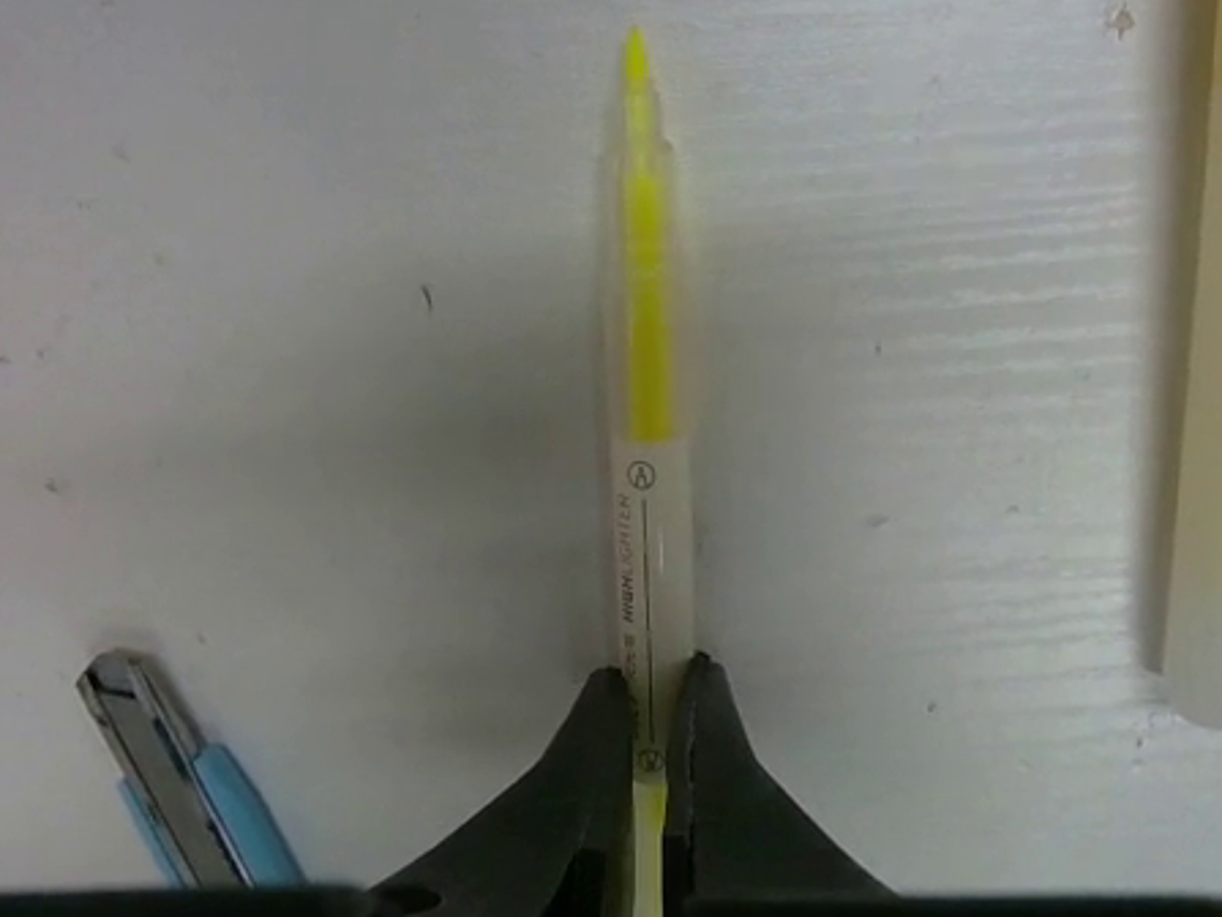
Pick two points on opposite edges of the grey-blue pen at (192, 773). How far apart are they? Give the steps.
Physical span ~ 1.8 cm
Edges: (129, 812), (230, 751)
Span in pixels = sqrt((230 - 129)**2 + (812 - 751)**2) = 118 px
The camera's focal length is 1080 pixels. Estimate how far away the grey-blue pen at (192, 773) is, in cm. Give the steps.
Distance = focal length * physical span / span in pixels = 1080 * 1.8 / 118 = 16.5 cm
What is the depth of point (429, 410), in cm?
13.9
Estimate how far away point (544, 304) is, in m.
0.133
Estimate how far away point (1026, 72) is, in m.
0.121
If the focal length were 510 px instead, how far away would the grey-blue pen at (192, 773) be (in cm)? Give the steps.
Distance = focal length * physical span / span in pixels = 510 * 1.8 / 118 = 7.8 cm
